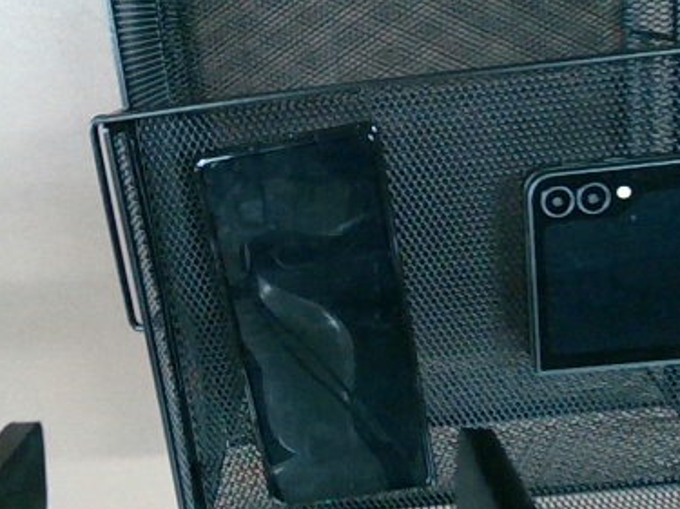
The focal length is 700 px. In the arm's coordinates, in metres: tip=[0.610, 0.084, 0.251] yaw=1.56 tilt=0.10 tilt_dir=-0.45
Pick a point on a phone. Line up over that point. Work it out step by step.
Phone: at (622, 236)
Where the gripper would land: (285, 284)
Gap right in the image: about 0.127 m
Gap up in the image: about 0.019 m
Image right, in the arm's axes = (cos(yaw), sin(yaw)) = (cos(1.56), sin(1.56)) = (0.011, 1.000)
Image up, in the arm's axes = (-sin(yaw), cos(yaw)) = (-1.000, 0.011)
Move = gap right * image right + gap up * image up = 0.127 * (0.011, 1.000) + 0.019 * (-1.000, 0.011) = (-0.018, 0.127) m
New position = tip + move = (0.610, 0.084) + (-0.018, 0.127) = (0.592, 0.211) m
Distance to move = sqrt((-0.018)^2 + 0.127^2) = 0.128 m
Lined up to begin with (within 0.02 m)? 0.128 >= 0.02, so no
